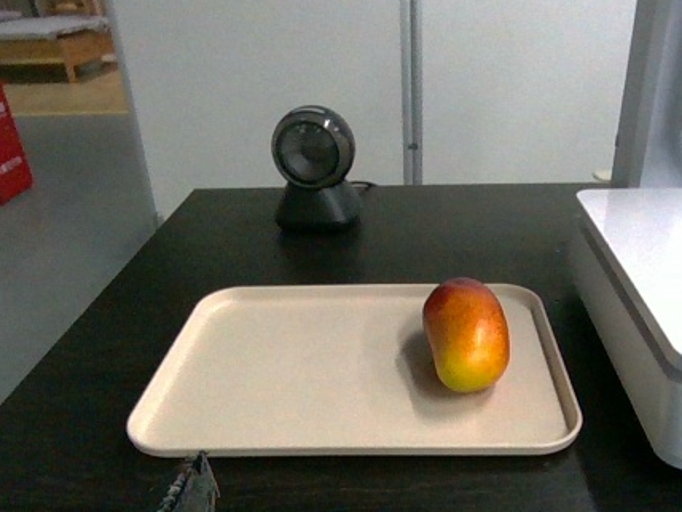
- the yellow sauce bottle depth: not in view
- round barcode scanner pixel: (316, 168)
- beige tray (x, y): (303, 386)
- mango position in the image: (467, 335)
